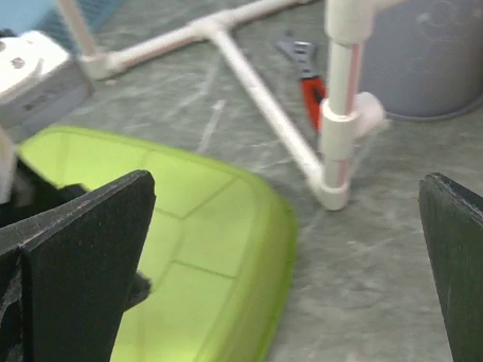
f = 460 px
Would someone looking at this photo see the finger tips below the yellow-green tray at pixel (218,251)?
No.
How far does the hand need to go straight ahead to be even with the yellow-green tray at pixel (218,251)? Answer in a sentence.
Looking down the gripper's axis, the fingertips are behind the yellow-green tray at pixel (218,251) by 10.0 centimetres.
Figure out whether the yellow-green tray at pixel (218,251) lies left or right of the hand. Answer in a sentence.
Compared with the jaws, the yellow-green tray at pixel (218,251) is off to the left.
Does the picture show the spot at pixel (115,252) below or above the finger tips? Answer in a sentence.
The spot at pixel (115,252) appears below the finger tips in the picture.
